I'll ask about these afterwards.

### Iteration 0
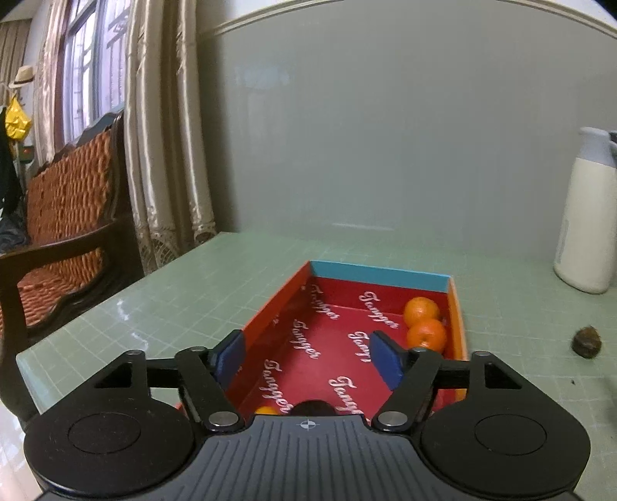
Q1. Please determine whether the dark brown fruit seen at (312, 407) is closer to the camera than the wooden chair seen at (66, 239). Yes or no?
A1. yes

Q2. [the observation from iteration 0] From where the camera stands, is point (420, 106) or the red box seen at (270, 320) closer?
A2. red box seen at (270, 320)

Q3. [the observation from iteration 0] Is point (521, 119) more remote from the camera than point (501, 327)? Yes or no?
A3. yes


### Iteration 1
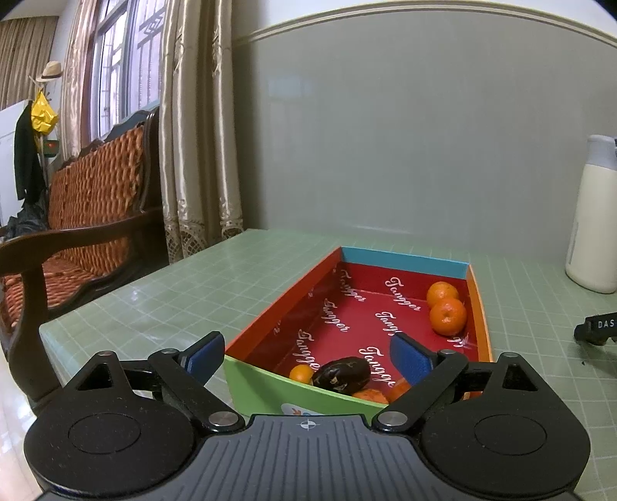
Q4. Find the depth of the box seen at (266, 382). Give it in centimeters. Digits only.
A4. 15.4

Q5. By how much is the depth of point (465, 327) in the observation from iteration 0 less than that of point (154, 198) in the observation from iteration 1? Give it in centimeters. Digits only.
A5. 42.8

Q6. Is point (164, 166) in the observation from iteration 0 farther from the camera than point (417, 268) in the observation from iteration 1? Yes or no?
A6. yes


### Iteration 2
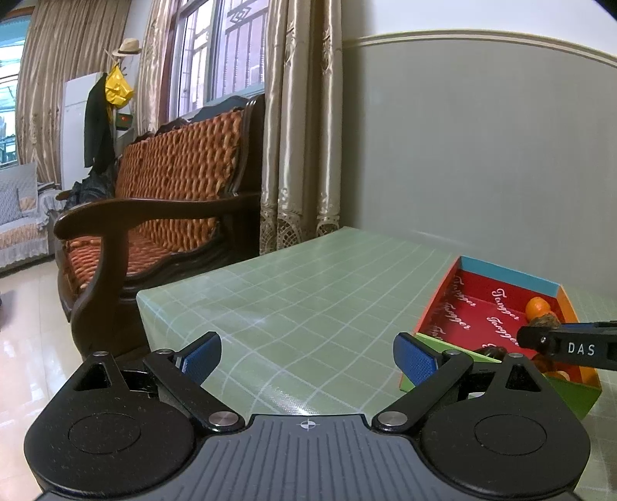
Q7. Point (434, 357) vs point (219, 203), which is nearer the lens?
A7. point (434, 357)

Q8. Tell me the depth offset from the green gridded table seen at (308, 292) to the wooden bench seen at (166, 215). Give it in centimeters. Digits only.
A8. 22.0


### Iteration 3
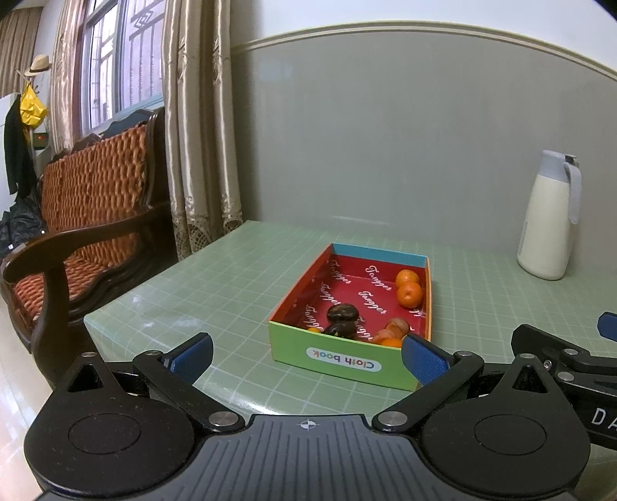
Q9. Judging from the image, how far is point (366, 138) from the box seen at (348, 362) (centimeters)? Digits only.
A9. 55.5

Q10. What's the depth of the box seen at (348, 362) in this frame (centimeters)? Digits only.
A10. 27.6

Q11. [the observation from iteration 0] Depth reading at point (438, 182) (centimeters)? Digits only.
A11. 48.0

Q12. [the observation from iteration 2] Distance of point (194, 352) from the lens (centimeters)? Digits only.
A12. 10.2

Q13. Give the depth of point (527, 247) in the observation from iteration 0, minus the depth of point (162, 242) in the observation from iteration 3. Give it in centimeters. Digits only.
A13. -37.6

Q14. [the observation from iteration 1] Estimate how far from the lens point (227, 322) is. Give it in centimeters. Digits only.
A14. 30.6

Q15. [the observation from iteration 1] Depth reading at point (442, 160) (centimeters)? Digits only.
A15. 49.7

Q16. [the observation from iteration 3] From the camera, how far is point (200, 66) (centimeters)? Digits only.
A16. 61.1

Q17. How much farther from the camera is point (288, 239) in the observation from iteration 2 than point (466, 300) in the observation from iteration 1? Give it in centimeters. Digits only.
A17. 45.4

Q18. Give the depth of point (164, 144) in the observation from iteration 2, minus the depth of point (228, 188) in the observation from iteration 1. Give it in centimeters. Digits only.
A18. 46.4

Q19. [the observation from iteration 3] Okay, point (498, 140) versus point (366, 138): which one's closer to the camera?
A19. point (498, 140)

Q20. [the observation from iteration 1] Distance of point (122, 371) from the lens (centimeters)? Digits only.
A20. 7.3

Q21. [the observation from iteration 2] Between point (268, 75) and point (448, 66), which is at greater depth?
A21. point (268, 75)

